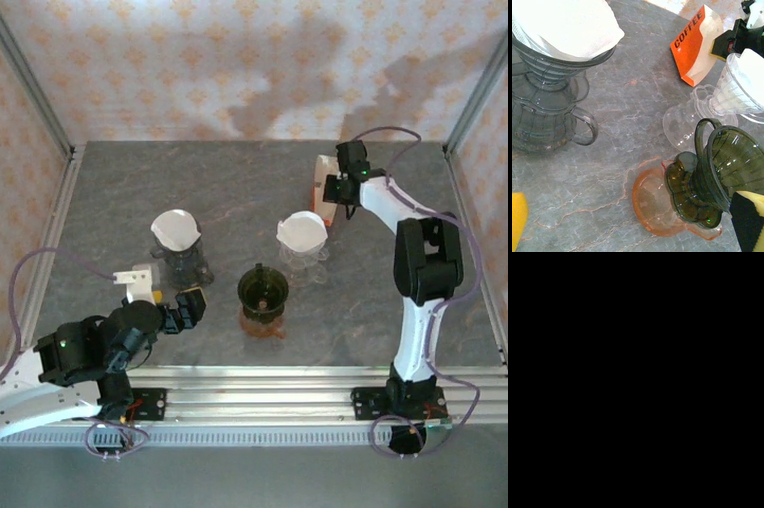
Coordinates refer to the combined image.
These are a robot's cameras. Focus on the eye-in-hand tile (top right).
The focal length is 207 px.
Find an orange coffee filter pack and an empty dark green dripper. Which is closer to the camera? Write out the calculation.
Orange coffee filter pack: at (696, 47), depth ≈ 47.2 cm
Empty dark green dripper: at (733, 173), depth ≈ 25.4 cm
Depths: 25.4 < 47.2
Closer: empty dark green dripper
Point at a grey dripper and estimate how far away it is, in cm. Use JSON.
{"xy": [544, 63], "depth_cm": 16.3}
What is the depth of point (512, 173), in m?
0.26
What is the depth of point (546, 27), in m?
0.15
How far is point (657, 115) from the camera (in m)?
0.43
